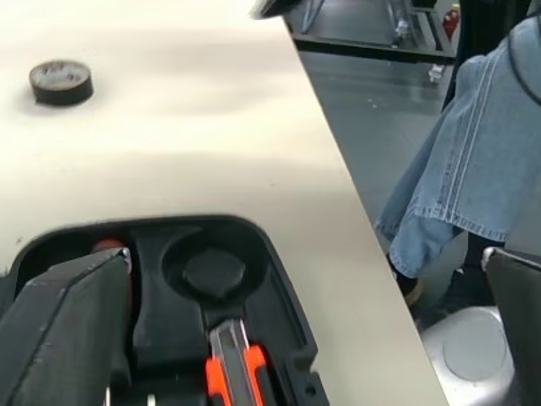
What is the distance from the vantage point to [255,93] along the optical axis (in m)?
0.485

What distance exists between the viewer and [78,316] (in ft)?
0.249

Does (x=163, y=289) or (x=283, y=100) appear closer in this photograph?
(x=163, y=289)

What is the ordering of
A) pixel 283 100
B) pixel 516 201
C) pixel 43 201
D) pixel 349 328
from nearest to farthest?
1. pixel 349 328
2. pixel 43 201
3. pixel 283 100
4. pixel 516 201

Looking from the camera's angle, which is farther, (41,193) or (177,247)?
(41,193)

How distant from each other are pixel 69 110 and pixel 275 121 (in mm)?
172

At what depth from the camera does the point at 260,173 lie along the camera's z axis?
39.3cm

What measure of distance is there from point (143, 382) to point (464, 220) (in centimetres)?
84.6

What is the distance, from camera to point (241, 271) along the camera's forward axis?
0.964ft

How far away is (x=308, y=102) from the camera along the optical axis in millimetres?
479

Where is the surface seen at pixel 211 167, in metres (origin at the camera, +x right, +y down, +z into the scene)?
(-0.044, -0.026, 0.395)

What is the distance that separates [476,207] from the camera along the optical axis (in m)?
0.962

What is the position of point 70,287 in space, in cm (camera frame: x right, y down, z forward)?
(-2.9, 1.2, 7.6)

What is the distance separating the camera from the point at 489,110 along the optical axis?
915 millimetres

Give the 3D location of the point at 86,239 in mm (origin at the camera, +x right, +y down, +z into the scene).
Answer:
(-103, 21, 294)

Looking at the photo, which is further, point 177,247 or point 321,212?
point 321,212

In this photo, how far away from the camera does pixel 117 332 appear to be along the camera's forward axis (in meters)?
0.097

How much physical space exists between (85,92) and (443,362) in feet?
1.257

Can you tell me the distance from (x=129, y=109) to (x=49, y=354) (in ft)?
1.332

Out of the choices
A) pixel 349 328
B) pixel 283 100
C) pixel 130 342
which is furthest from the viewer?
pixel 283 100

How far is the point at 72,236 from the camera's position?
0.954 ft

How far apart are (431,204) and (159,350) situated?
0.843 m
